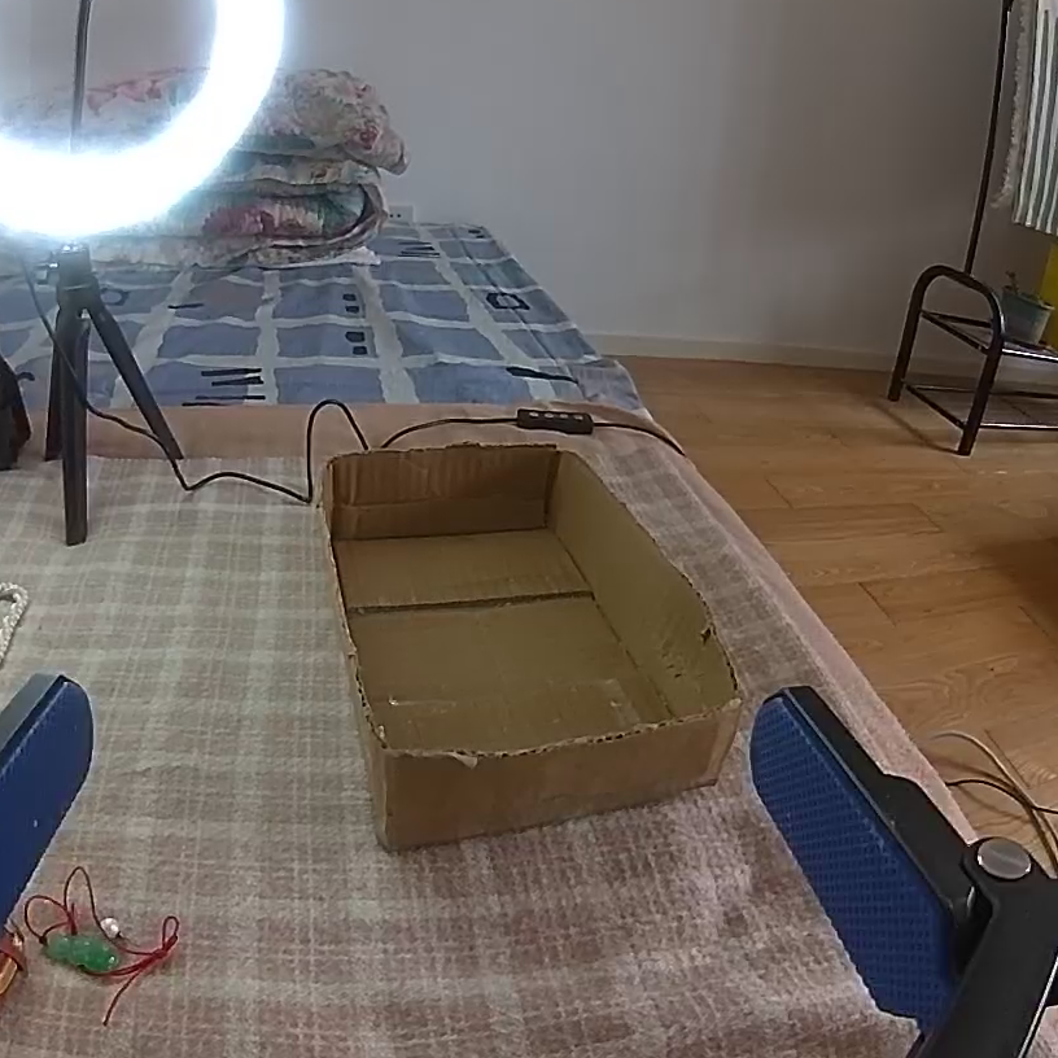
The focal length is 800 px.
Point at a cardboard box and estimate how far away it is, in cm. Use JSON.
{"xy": [534, 660], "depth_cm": 42.5}
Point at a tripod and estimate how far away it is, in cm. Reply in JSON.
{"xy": [81, 310], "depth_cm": 52.3}
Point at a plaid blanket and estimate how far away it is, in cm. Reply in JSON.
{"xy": [620, 1018], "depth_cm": 23.6}
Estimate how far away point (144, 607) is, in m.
0.452
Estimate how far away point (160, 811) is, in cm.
32.0
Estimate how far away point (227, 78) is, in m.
0.442
